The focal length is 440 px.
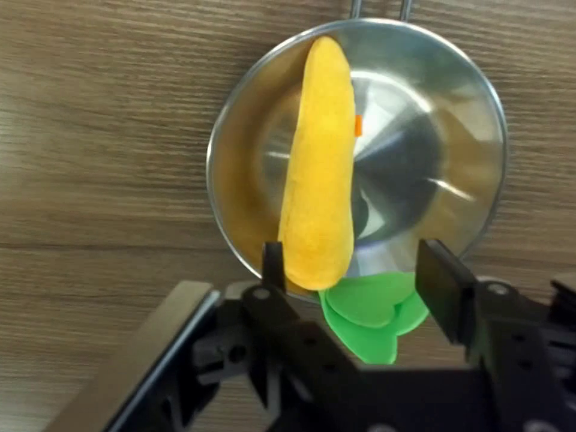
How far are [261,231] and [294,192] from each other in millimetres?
51

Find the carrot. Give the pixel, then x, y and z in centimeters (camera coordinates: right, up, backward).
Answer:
(320, 168), at (1.3, 1.9, -18.0)

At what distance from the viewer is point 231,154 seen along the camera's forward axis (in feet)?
0.698

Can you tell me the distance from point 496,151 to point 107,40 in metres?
0.188

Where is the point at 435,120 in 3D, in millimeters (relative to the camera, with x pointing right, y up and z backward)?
(71, 46, -213)

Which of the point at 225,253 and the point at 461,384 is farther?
the point at 225,253

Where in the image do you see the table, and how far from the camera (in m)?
(76, 180), 0.232 m

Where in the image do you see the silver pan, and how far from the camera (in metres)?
(400, 162), 0.224 metres

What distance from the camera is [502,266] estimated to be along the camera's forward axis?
0.250m

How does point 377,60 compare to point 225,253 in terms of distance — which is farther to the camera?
point 225,253

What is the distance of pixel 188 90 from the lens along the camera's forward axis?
211 millimetres

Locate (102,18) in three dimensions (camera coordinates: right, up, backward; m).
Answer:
(-0.084, 0.090, -0.199)

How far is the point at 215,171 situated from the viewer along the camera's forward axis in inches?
8.20

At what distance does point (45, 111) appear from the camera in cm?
21.7

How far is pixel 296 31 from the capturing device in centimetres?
20.4

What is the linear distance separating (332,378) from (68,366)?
0.261 metres

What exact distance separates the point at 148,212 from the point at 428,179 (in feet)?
0.490

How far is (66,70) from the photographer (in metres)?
0.209

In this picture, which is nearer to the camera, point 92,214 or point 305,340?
point 305,340

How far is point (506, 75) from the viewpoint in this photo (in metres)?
0.210
